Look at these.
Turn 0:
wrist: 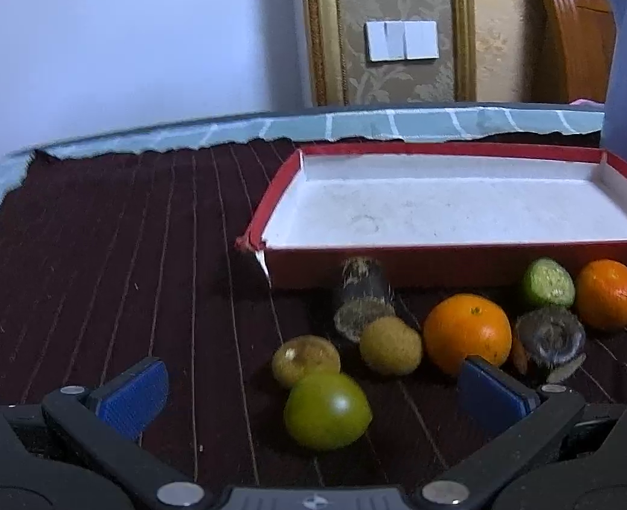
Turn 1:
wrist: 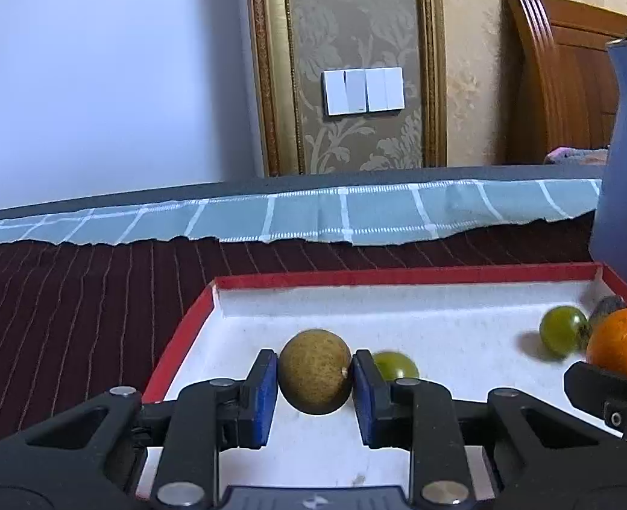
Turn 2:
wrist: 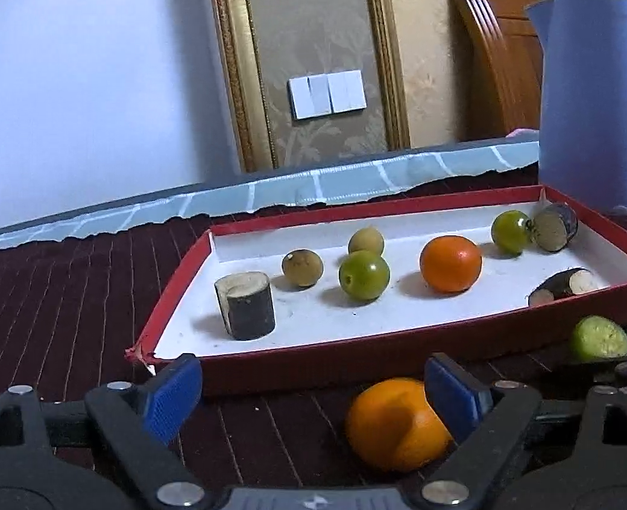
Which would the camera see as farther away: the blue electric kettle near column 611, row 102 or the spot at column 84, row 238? The spot at column 84, row 238 is deeper.
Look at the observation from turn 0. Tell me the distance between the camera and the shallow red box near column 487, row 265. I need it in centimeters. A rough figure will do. That's 25 cm.
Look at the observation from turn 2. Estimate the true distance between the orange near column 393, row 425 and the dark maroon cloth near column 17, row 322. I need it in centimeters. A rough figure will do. Roughly 35 cm.
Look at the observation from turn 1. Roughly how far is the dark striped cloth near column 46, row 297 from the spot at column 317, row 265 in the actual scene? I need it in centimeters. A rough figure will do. Estimated: 27 cm.
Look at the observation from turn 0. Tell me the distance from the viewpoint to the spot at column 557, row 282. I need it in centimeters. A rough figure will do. Roughly 22 cm from the viewpoint.
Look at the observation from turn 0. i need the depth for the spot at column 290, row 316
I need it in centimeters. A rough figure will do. 26 cm or so.
